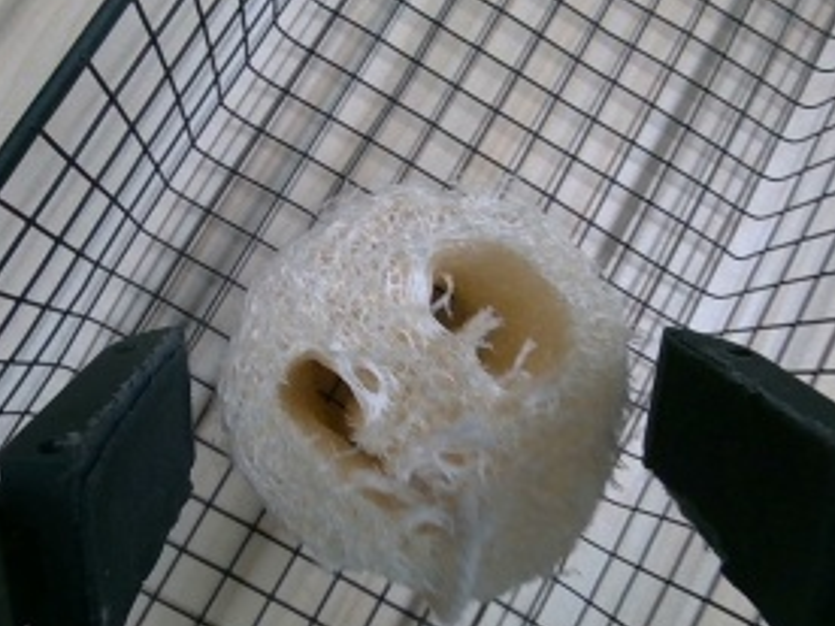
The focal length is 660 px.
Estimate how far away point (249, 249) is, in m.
0.173
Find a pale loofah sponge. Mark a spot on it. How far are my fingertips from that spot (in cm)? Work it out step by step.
Where the fingertips would meet: at (419, 370), depth ≈ 11.4 cm
Pale loofah sponge: at (422, 388), depth ≈ 9.5 cm
Forward = object depth - fingertip depth = 9.5 - 11.4 = -1.9 cm
Right of the fingertips ≈ -0.1 cm
Down from the fingertips ≈ 0.1 cm
Straight-line distance = sqrt(forward^2 + right^2 + down^2) = sqrt((-1.9)^2 + (-0.1)^2 + 0.1^2) = 1.9 cm
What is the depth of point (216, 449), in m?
0.168
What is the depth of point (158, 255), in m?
0.170
